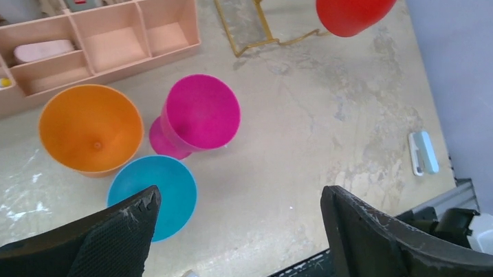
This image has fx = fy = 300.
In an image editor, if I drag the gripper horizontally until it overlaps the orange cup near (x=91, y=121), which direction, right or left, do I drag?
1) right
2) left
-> 2)
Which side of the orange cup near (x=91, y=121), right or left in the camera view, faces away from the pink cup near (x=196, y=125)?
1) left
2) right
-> 1)
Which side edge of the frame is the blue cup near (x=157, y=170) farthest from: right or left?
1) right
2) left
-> 1)
